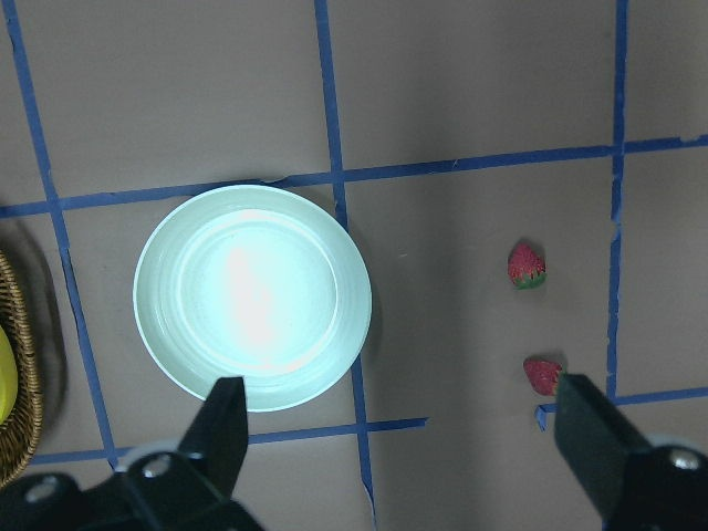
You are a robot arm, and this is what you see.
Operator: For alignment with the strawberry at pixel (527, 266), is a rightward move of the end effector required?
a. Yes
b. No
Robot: a
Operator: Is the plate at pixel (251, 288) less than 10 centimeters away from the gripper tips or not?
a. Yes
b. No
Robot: b
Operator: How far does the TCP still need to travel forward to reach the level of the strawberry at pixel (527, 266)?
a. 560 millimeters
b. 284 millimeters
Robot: b
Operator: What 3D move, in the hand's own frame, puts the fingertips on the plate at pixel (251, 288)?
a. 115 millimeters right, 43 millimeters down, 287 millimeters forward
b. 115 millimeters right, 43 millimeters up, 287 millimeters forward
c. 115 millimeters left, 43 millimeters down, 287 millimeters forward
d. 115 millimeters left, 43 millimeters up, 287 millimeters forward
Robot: c
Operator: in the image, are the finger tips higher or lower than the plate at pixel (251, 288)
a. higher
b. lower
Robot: b
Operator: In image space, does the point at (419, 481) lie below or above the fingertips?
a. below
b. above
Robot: a
